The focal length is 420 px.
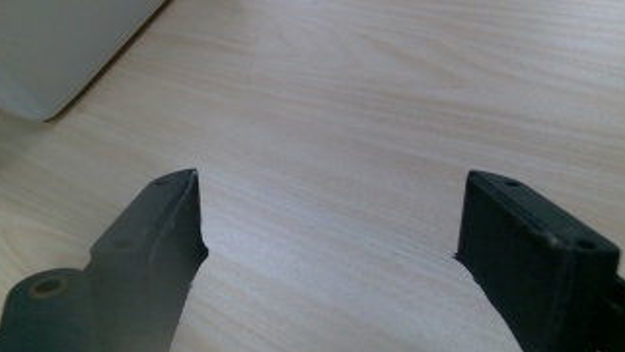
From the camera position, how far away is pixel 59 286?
0.065m

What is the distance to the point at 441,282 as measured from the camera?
6.82 inches

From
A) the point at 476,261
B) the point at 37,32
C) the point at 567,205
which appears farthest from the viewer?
the point at 37,32

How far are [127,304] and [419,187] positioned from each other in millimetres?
152

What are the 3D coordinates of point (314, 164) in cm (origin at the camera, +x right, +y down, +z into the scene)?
(0.1, -0.6, 21.1)

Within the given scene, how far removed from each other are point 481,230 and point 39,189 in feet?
0.749

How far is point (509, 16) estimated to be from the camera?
24.3 centimetres

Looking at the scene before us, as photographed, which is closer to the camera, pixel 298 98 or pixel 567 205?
pixel 567 205

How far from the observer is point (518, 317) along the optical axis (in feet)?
0.272

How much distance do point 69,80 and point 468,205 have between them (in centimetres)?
23.9

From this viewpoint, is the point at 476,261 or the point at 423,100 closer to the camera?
the point at 476,261

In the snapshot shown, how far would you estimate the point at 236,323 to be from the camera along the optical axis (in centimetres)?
17.5

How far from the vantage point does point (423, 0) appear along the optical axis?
0.260 metres

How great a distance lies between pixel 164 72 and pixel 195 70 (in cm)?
2.1

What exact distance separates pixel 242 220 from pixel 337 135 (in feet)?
0.213

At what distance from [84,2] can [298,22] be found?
12.6 cm

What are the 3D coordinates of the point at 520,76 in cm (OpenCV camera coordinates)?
(10.6, -5.1, 22.0)

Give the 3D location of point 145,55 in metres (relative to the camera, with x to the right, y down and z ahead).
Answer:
(-0.110, -0.079, 0.271)

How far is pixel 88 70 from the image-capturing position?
9.99 inches

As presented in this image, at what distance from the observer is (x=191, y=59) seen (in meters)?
0.263

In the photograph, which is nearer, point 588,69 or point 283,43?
point 588,69

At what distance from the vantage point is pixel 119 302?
0.068 meters

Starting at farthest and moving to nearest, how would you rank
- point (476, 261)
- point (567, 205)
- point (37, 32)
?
1. point (37, 32)
2. point (567, 205)
3. point (476, 261)
